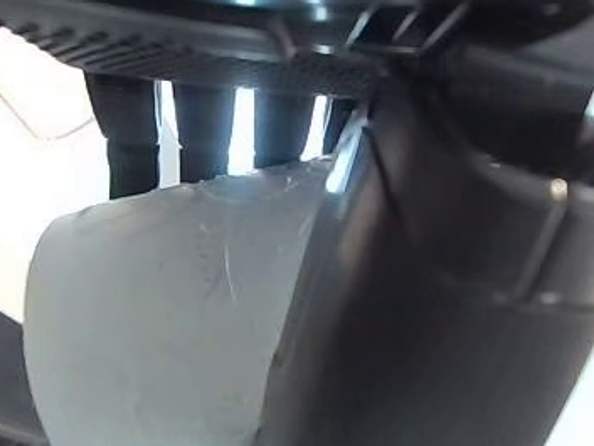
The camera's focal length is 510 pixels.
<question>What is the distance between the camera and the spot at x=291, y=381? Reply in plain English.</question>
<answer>In this image, the depth of the spot at x=291, y=381 is roughly 71 millimeters.</answer>
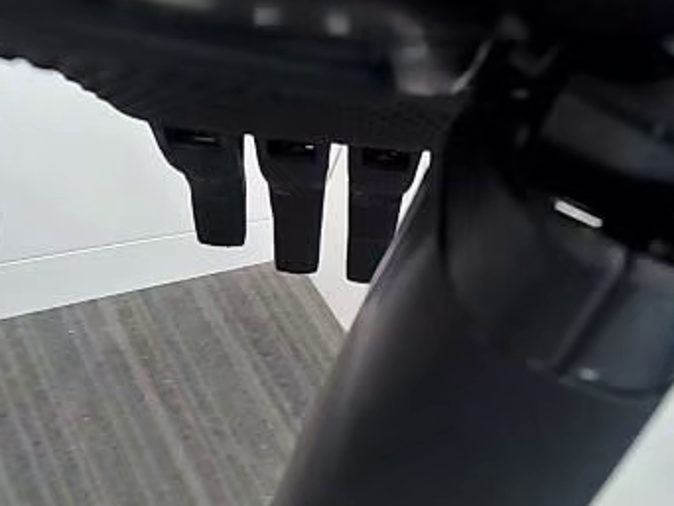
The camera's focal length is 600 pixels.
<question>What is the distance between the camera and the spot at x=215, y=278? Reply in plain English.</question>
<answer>In this image, the depth of the spot at x=215, y=278 is roughly 879 millimeters.</answer>
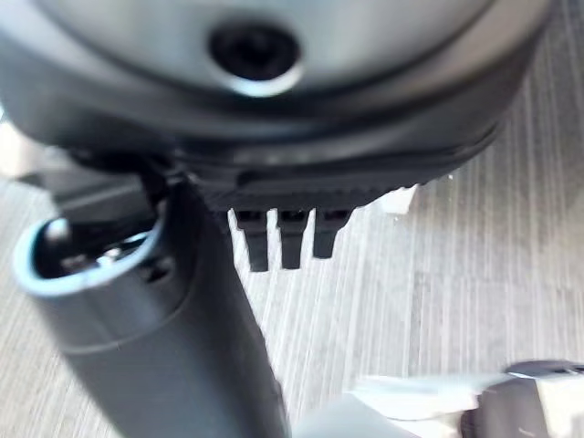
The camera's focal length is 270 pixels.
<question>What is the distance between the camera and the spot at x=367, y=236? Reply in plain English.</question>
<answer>In this image, the depth of the spot at x=367, y=236 is roughly 706 millimeters.</answer>
